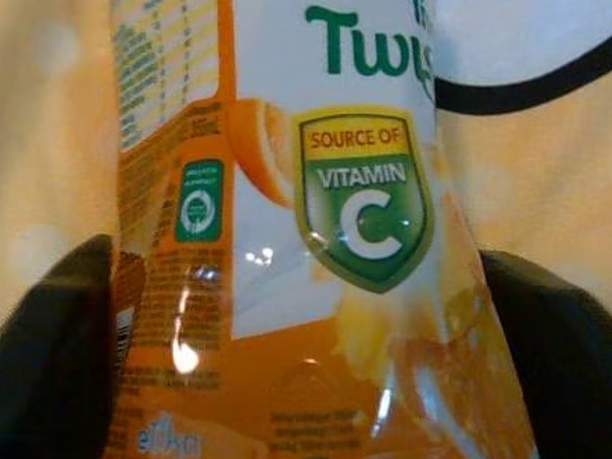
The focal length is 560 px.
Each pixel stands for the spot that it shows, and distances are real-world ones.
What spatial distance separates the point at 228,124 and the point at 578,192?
7.1 cm

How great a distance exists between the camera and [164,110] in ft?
0.260

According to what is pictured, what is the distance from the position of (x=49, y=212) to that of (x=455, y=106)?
83mm

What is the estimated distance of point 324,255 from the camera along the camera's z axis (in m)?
0.070

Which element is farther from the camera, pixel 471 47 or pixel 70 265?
pixel 471 47

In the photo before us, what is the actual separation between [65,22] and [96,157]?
33mm

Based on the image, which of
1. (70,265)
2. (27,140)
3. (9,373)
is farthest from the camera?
(27,140)

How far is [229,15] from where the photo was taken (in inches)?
3.06

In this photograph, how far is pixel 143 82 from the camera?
82mm

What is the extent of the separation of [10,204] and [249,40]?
5.9 centimetres

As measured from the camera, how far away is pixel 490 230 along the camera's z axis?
109mm

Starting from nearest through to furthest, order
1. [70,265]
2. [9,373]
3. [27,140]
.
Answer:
[9,373], [70,265], [27,140]

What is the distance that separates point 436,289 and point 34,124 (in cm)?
8.4

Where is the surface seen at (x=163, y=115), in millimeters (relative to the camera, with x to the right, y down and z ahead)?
(-21, -17, 79)

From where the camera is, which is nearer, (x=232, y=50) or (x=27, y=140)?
(x=232, y=50)

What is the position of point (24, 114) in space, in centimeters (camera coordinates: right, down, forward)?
(-5.7, -2.3, 10.7)

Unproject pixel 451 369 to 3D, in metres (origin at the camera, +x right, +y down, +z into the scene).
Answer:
(0.017, 0.017, 0.070)

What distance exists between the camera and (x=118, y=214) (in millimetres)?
84

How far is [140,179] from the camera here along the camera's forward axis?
7.9cm

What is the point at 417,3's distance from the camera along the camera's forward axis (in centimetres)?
8.5

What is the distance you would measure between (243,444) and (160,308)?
0.065 ft

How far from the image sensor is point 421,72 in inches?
3.27

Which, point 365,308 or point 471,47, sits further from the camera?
point 471,47
